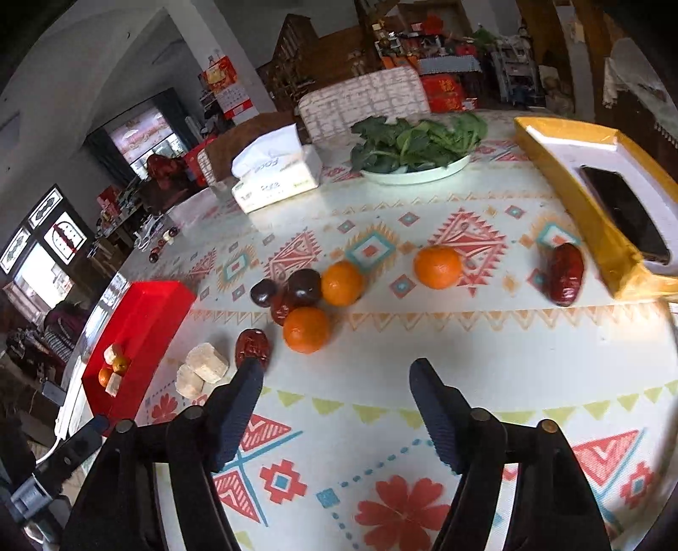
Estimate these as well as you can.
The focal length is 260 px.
The surface at (280, 94) — depth? Reply in plain English.
Answer: The z-distance from the camera to the surface at (280, 94) is 2.567 meters.
The surface at (295, 369) — depth? Reply in plain English.
Answer: The z-distance from the camera to the surface at (295, 369) is 0.191 meters.
The tissue box at pixel (276, 178) — depth? Reply in plain English.
Answer: The z-distance from the camera to the tissue box at pixel (276, 178) is 0.363 meters.
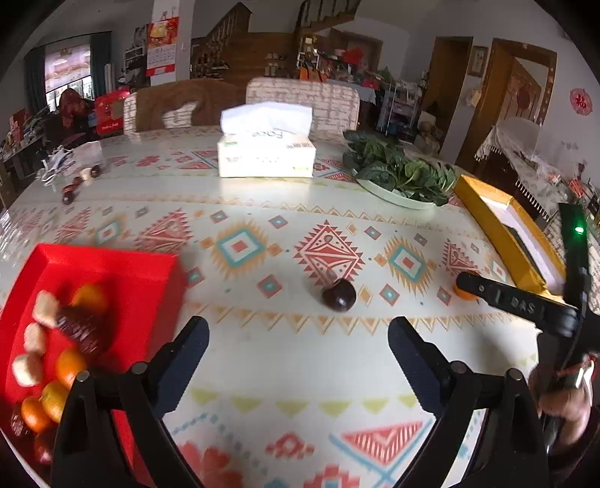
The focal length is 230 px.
The red tray at pixel (112, 270) — depth? Reply in plain English.
Answer: The z-distance from the camera to the red tray at pixel (112, 270) is 0.174 meters.
The counter at pixel (285, 375) — depth? Reply in plain English.
Answer: The z-distance from the camera to the counter at pixel (285, 375) is 0.146 meters.
The dark plum-like fruit at pixel (338, 294) — depth? Reply in plain English.
Answer: The z-distance from the camera to the dark plum-like fruit at pixel (338, 294) is 0.175 meters.
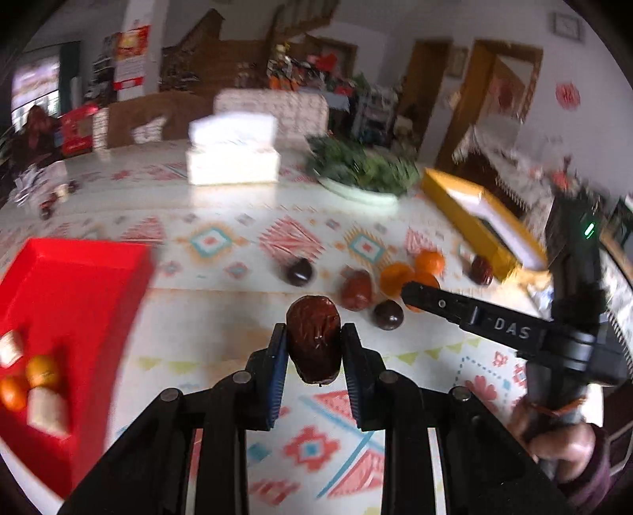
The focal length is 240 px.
The wrinkled dark-red dried date at pixel (315, 343) — depth? Reply in plain English.
Answer: The z-distance from the camera to the wrinkled dark-red dried date at pixel (315, 343) is 0.102 meters.
The surface at (124, 154) — depth? Reply in plain English.
Answer: The z-distance from the camera to the surface at (124, 154) is 0.418 meters.
The surface at (170, 284) — depth? Reply in plain English.
Answer: The z-distance from the camera to the surface at (170, 284) is 0.199 meters.
